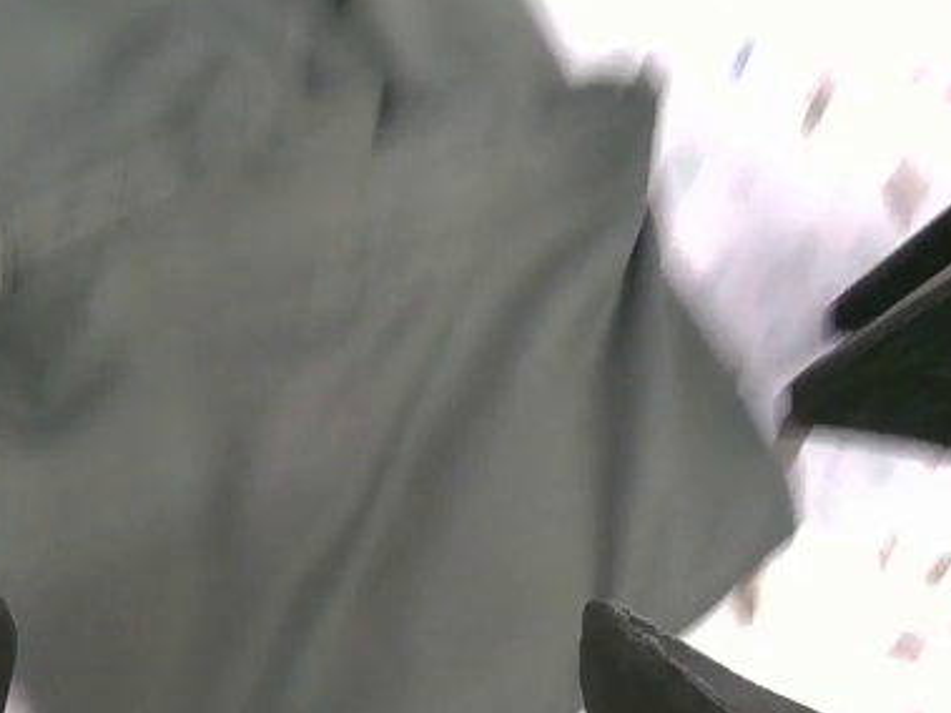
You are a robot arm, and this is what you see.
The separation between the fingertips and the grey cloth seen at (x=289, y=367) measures 4.4 in.
